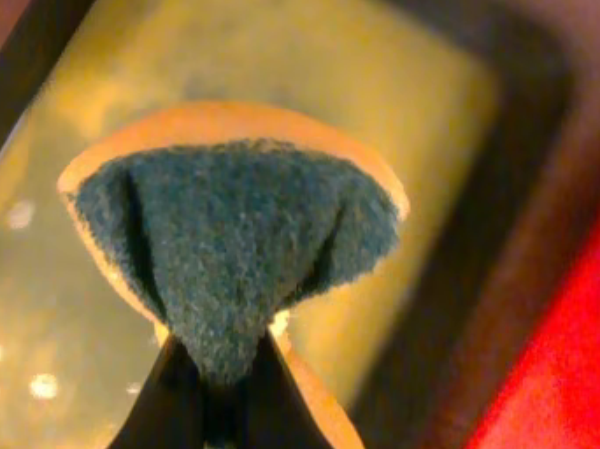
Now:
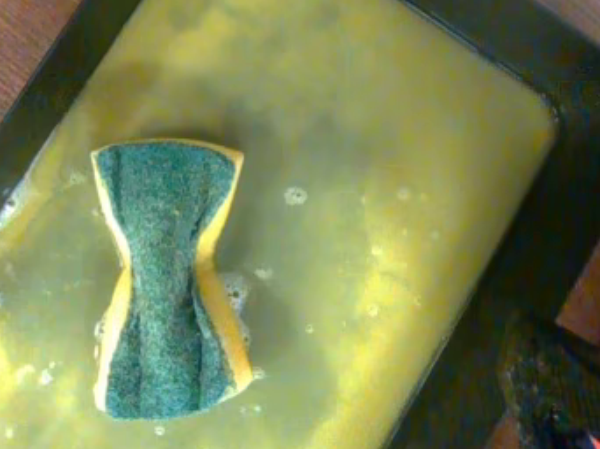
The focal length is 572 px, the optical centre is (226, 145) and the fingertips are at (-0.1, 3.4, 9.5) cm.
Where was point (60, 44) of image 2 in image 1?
[21, 31]
